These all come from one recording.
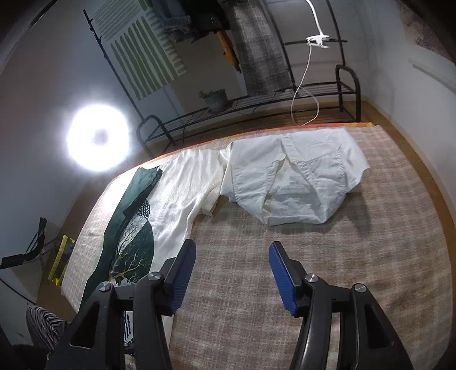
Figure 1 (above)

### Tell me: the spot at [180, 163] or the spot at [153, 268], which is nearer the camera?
The spot at [153, 268]

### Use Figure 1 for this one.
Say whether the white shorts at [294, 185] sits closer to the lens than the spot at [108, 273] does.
Yep

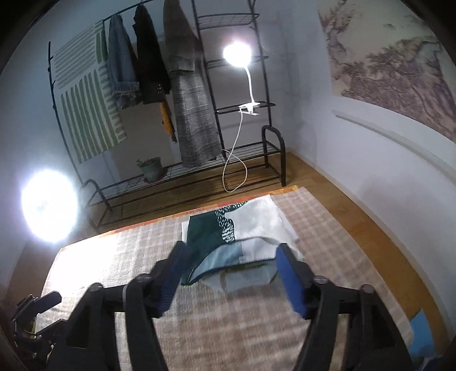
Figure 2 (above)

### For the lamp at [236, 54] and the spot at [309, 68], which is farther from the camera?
The spot at [309, 68]

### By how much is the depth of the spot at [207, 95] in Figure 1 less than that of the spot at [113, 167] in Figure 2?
38.9 centimetres

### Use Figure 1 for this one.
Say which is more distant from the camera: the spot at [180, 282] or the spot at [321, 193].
The spot at [321, 193]

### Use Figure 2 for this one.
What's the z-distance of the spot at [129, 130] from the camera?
119.1 centimetres

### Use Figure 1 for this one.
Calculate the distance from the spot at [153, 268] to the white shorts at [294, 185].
29.6 centimetres

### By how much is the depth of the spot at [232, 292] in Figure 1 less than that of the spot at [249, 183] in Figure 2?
102.2 centimetres

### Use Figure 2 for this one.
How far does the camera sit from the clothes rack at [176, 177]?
106.6 centimetres

